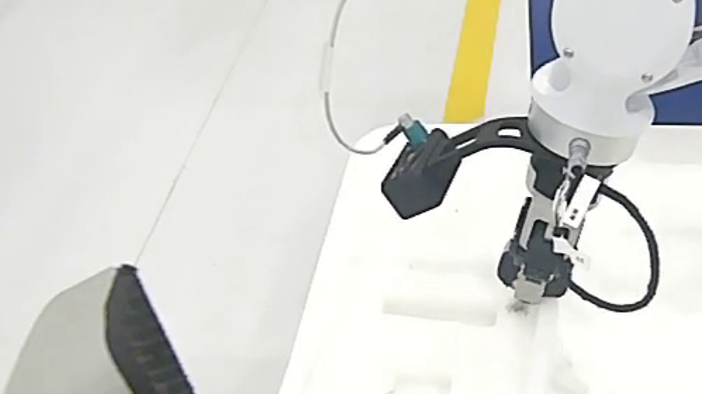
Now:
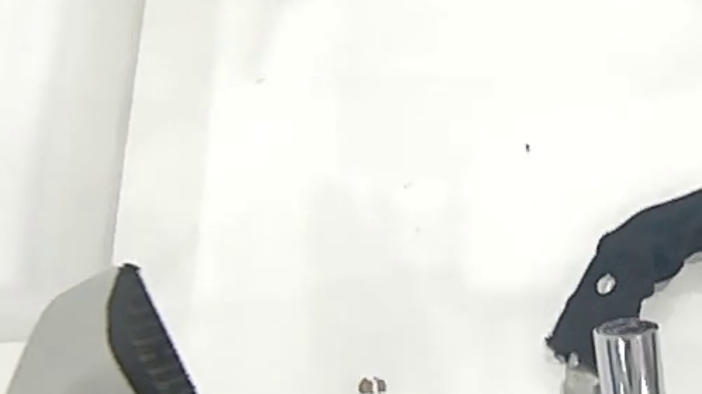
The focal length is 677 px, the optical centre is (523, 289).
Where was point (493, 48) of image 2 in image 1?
out of view
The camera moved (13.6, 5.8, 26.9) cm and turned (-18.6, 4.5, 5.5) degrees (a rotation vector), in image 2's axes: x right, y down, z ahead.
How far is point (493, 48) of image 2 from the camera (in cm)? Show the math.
Same point in image 1: out of view, so can't triangulate
Depth ≈ 27.2 cm
